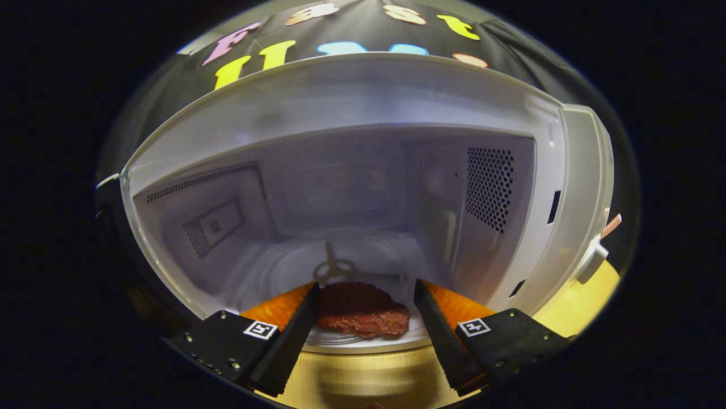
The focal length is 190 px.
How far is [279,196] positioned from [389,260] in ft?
0.716

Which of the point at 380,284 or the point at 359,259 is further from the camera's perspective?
the point at 359,259

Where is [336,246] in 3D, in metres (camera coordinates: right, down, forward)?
(-0.050, 0.061, 0.280)

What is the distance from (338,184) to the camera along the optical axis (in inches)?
11.64

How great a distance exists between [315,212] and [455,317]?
0.927ft

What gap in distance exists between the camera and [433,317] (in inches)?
3.71

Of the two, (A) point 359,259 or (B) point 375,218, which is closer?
(A) point 359,259

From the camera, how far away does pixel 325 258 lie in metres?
0.255

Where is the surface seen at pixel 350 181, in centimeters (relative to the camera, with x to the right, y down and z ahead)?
(-2.8, -5.6, 29.4)

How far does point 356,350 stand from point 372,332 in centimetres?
3.1

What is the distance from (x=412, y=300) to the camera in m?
0.166

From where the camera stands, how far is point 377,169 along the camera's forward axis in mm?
286

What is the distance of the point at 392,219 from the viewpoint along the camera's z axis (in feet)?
1.066

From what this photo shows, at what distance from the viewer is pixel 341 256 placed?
255 millimetres

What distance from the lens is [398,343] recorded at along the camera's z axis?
11.9cm

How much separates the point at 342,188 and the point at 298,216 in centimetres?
10.0

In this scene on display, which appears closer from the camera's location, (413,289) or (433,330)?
(433,330)
